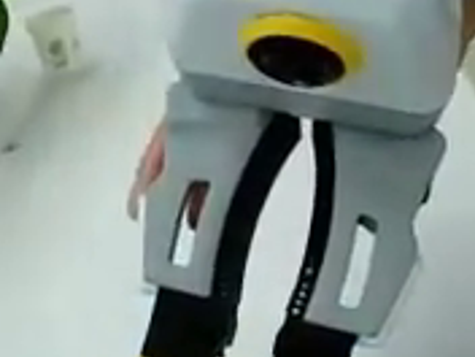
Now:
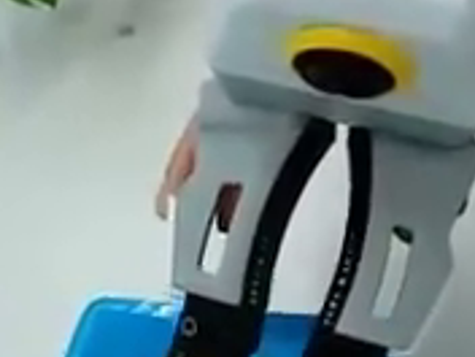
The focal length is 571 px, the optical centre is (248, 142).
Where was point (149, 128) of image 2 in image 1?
[5, 250]
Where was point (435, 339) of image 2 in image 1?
out of view
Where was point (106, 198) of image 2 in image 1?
out of view
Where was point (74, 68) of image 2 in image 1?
out of view
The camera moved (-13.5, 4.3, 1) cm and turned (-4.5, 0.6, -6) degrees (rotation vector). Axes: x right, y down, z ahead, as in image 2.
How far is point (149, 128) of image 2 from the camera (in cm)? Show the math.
Same point in image 1: (5, 250)
Lens distortion: too large to triangulate
Estimated depth ≈ 42.1 cm
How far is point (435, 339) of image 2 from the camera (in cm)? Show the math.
Same point in image 1: out of view, so can't triangulate
Estimated depth ≈ 25.6 cm
